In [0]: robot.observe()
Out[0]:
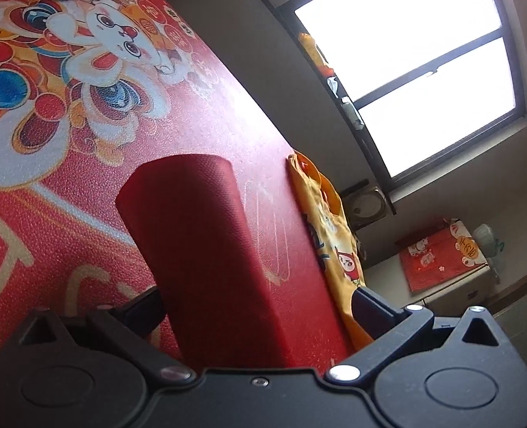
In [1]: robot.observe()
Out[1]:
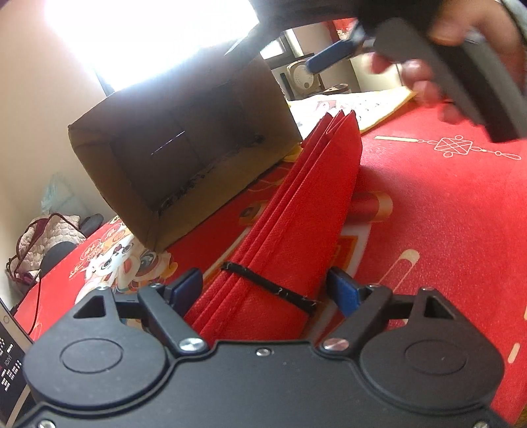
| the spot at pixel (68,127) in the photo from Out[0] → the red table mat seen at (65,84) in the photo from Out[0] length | 1.8 in |
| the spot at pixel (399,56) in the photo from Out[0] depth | 53.3 in |
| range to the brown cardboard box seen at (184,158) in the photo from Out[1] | 16.7 in |
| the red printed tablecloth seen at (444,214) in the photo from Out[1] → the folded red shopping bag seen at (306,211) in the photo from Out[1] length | 4.7 in |
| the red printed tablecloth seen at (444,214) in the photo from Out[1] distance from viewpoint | 6.3 in |
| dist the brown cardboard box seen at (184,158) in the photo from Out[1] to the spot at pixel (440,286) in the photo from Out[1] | 16.6 in |
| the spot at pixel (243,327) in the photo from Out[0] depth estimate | 4.1 in |
